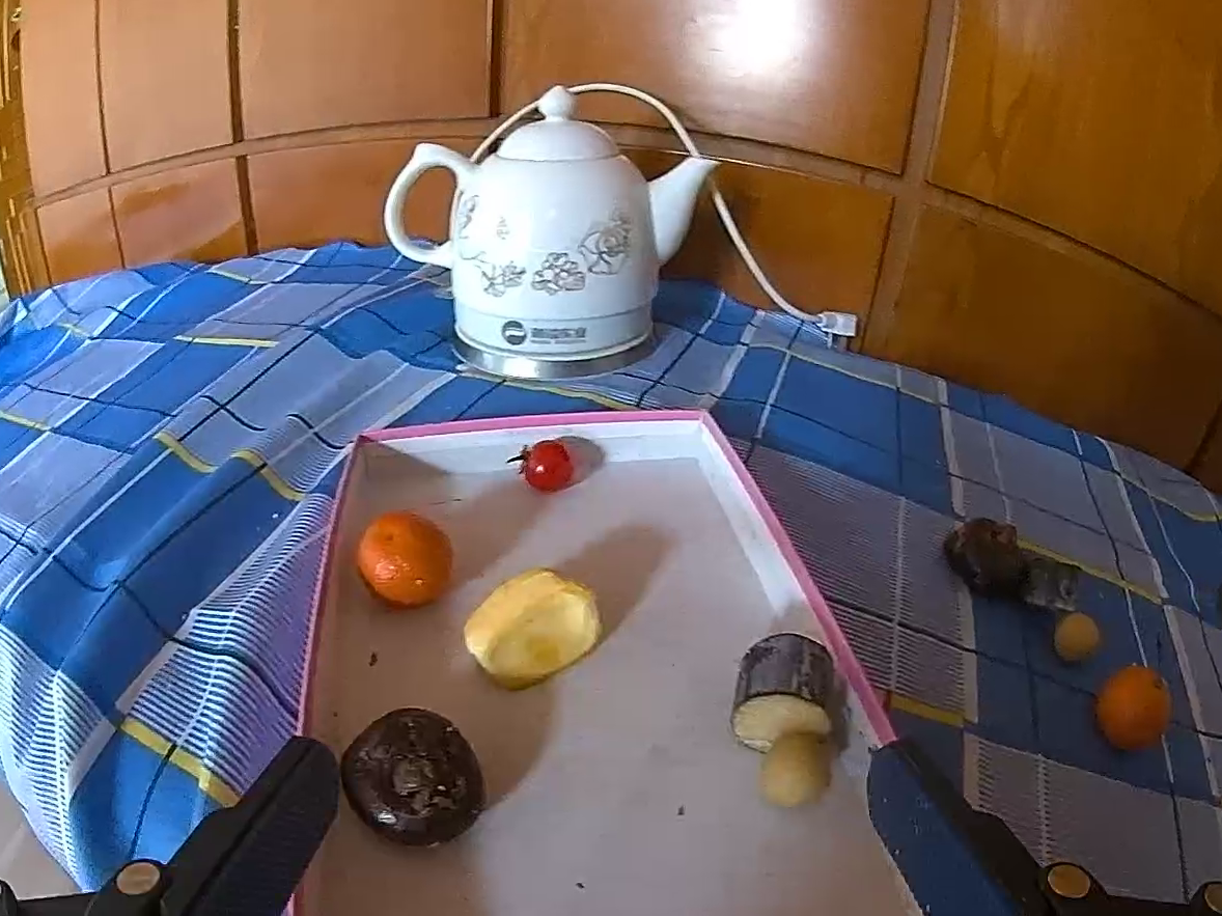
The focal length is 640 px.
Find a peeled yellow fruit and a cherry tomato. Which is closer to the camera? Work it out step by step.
Peeled yellow fruit: pixel (532, 628), depth ~ 23.0 cm
Cherry tomato: pixel (548, 465), depth ~ 31.1 cm
Compare the depths: 23.0 < 31.1
Closer to the camera: peeled yellow fruit
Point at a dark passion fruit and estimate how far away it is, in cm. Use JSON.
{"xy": [413, 776], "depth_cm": 17.7}
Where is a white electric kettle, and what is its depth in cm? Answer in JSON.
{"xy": [553, 247], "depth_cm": 36.6}
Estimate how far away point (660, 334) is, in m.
0.490
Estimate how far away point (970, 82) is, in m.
0.341
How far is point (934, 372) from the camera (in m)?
0.518
